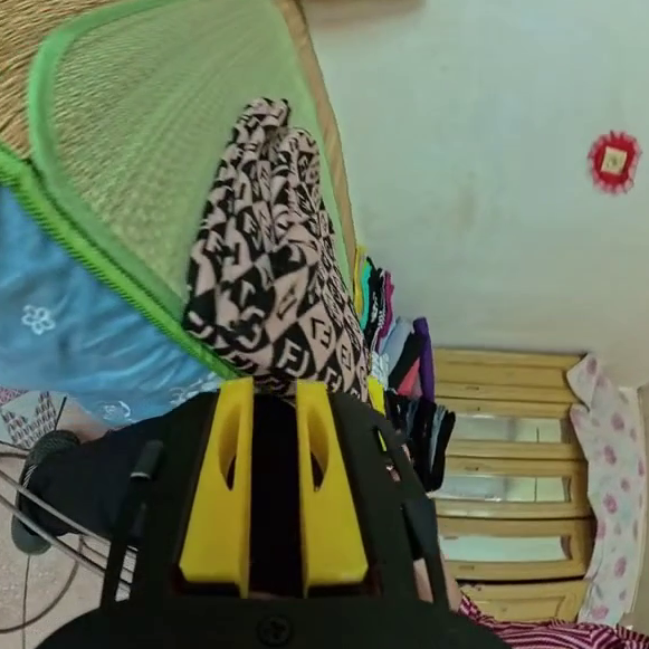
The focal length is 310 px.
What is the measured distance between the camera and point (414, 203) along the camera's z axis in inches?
50.70

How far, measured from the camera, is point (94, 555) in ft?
1.641

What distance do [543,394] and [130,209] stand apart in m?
2.306

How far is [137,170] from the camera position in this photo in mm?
174

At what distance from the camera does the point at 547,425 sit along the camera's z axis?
171.5 centimetres

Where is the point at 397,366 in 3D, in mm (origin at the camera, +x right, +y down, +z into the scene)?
(370, 204, 1572)

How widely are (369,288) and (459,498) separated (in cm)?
128.6

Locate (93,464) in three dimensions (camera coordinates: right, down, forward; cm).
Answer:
(-27.9, 15.9, 28.5)

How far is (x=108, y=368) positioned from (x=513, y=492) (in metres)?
2.076

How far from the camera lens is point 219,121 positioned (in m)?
0.295

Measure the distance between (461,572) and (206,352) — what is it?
187.7cm

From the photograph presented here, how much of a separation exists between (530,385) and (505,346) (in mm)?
312

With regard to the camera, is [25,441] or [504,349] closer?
[25,441]

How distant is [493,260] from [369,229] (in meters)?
0.627

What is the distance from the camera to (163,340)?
0.206 meters

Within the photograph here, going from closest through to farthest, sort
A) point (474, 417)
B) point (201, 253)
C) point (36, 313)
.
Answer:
point (36, 313)
point (201, 253)
point (474, 417)

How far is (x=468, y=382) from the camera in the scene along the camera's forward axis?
1.907 m

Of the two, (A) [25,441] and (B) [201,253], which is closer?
(B) [201,253]

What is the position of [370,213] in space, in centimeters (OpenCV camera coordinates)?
(20.7, -48.8, 136.6)

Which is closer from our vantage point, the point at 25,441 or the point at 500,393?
the point at 25,441

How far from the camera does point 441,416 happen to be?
1368mm

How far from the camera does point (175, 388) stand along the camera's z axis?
10.09 inches

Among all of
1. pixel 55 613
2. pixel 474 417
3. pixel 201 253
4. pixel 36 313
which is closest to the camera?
pixel 36 313
